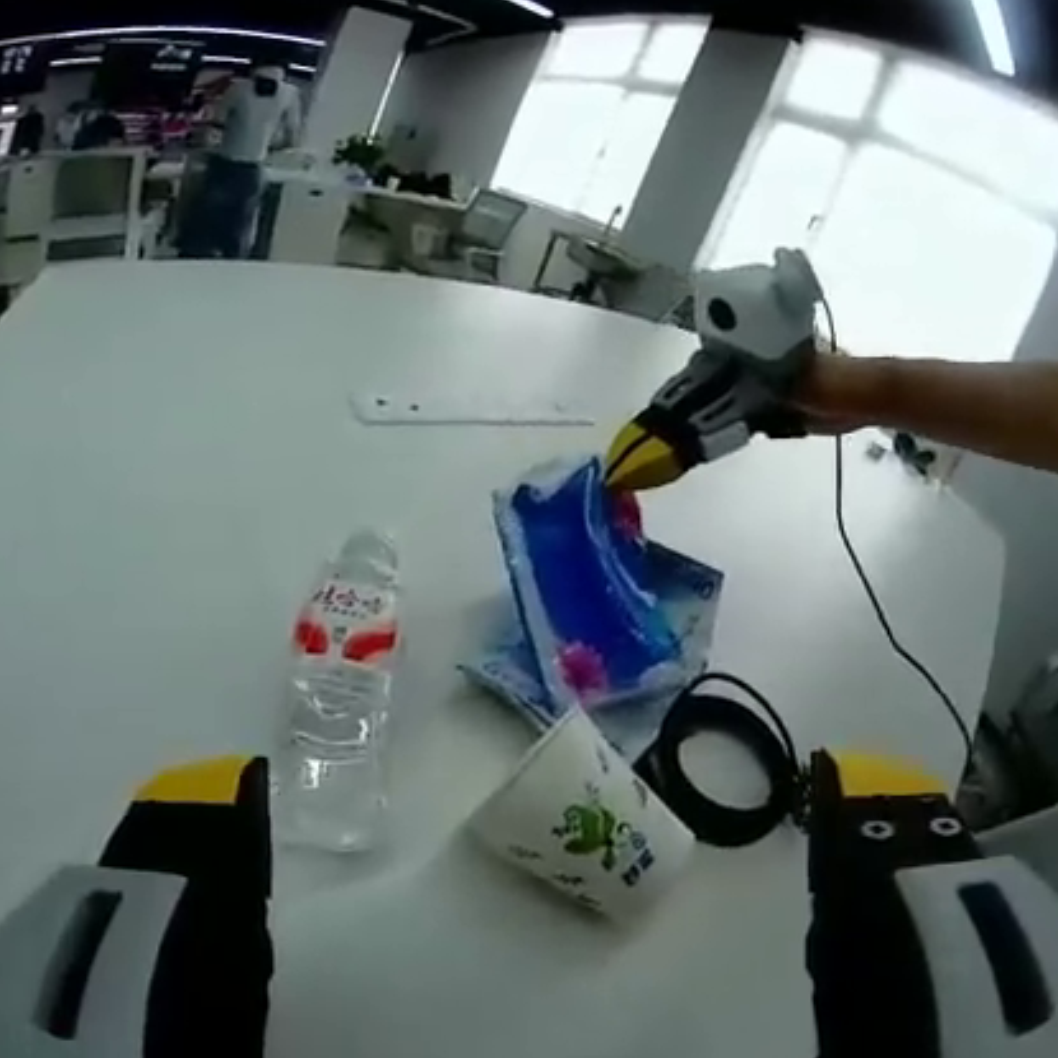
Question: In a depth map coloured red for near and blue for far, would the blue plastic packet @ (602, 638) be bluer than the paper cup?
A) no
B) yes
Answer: B

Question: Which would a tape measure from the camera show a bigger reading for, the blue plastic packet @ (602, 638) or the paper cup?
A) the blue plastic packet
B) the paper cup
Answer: A

